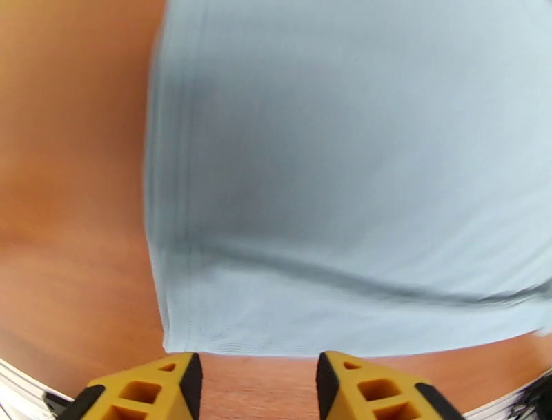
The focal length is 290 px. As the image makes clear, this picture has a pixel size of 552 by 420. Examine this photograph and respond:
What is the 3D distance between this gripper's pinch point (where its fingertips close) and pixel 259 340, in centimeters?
7.2

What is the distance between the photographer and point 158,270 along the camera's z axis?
0.147m

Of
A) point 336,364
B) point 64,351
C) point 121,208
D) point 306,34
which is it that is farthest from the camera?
point 64,351

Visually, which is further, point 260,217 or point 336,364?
point 260,217

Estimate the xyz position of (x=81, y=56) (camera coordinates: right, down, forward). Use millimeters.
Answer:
(-99, -89, 115)

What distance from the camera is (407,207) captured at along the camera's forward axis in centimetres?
13.5

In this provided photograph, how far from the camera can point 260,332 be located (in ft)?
0.513

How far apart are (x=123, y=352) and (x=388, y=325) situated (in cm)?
17.4

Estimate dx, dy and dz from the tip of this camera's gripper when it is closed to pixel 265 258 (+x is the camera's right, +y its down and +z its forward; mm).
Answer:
(-1, -28, 53)

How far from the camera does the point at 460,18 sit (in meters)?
0.103

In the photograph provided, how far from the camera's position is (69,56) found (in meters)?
0.114

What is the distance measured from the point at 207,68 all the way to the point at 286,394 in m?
0.201

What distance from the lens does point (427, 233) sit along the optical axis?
0.455ft

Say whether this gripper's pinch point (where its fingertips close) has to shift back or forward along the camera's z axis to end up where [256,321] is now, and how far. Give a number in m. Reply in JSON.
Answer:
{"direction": "forward", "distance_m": 0.064}

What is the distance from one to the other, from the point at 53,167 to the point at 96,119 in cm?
4.2

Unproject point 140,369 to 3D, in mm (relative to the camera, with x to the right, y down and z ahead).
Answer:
(-37, 45, 72)

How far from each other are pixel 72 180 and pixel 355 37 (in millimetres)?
165

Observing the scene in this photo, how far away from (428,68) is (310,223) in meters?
0.104

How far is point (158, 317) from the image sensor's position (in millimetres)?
156

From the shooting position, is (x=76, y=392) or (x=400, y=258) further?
(x=76, y=392)

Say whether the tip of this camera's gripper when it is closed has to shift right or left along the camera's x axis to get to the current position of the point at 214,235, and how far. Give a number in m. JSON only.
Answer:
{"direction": "left", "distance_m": 0.026}

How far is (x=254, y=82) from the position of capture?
0.396 ft

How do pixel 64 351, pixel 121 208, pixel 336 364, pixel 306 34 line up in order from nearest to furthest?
pixel 336 364 < pixel 306 34 < pixel 121 208 < pixel 64 351

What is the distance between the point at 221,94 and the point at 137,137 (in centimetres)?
4.6

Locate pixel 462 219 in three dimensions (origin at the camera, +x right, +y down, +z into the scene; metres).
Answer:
(0.114, 0.001, 0.136)

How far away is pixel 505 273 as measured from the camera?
0.146 m

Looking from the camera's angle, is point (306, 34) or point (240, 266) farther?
point (240, 266)
